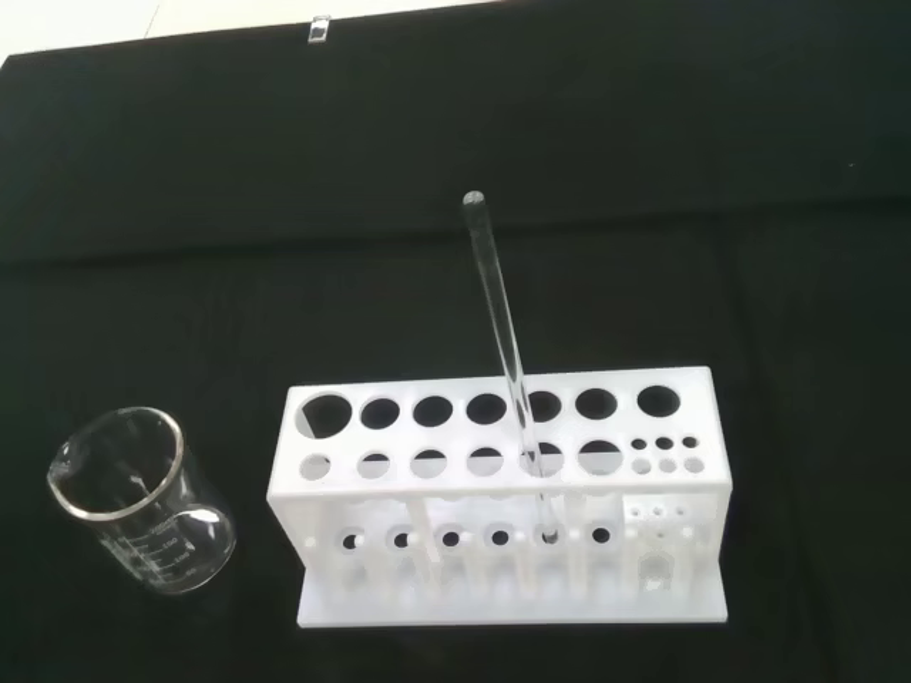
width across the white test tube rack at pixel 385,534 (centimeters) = 13.2
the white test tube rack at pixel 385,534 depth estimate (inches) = 20.1
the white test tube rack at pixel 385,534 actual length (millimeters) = 226
